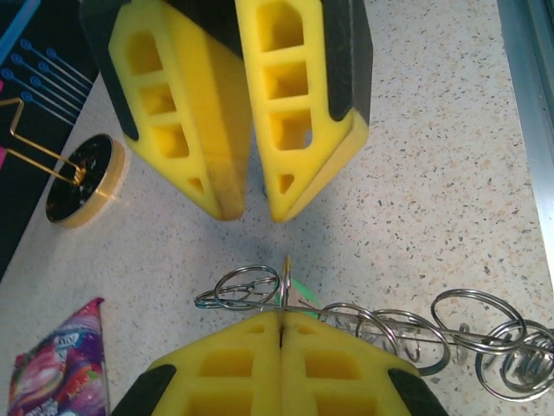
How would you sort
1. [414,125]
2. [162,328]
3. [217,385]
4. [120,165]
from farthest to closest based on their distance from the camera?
1. [120,165]
2. [162,328]
3. [414,125]
4. [217,385]

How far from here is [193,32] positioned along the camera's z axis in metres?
0.09

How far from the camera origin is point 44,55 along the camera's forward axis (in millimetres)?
644

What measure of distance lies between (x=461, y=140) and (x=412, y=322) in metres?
0.14

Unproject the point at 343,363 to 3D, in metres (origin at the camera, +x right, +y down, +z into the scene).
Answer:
(0.014, 0.033, 0.072)

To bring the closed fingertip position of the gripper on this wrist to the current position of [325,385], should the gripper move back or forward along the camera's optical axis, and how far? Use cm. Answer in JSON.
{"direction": "back", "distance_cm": 3.4}

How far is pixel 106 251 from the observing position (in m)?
0.42

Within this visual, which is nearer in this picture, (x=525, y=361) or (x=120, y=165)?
(x=525, y=361)

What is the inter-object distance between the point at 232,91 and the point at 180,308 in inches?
10.21

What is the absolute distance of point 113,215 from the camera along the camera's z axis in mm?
452

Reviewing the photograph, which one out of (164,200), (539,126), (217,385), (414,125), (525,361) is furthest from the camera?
(164,200)

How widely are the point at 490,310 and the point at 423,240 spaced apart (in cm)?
5.8

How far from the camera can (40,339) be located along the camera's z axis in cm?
41.7

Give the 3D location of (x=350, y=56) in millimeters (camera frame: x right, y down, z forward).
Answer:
(16, -32, 72)

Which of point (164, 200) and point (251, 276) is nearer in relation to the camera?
point (251, 276)

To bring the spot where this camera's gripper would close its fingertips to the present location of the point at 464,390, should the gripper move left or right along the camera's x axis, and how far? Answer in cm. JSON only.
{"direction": "right", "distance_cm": 10.4}

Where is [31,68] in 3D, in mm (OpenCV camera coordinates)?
(-459, -260, 623)

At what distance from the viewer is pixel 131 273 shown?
1.248ft

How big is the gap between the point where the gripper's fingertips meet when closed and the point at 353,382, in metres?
0.04

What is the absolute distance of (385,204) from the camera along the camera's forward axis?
0.26 meters

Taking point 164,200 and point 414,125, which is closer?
point 414,125

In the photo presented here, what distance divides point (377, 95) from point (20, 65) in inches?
25.85

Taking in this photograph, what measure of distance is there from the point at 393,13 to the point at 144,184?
35.4 centimetres

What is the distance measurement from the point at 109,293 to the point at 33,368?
98 mm

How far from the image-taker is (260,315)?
86 millimetres

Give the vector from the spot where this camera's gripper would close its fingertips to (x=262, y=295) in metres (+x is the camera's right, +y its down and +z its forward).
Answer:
(-0.013, 0.038, 0.185)

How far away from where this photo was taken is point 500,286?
19.8 centimetres
